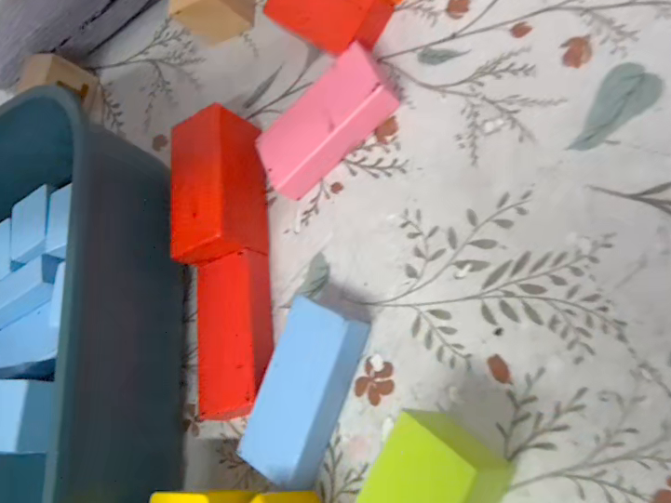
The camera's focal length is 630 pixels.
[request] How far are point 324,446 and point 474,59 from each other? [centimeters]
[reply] The distance of point 324,446 from point 474,59 is about 14.7 cm.
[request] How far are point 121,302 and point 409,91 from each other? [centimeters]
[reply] The distance of point 121,302 from point 409,91 is about 13.8 cm.
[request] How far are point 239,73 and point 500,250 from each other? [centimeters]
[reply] The distance of point 239,73 from point 500,250 is about 17.0 cm.
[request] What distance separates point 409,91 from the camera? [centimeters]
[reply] Relative to the camera, point 409,91 sits at a depth of 25.0 cm.
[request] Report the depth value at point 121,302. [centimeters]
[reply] The depth of point 121,302 is 25.3 cm.
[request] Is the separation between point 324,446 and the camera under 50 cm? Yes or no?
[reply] yes
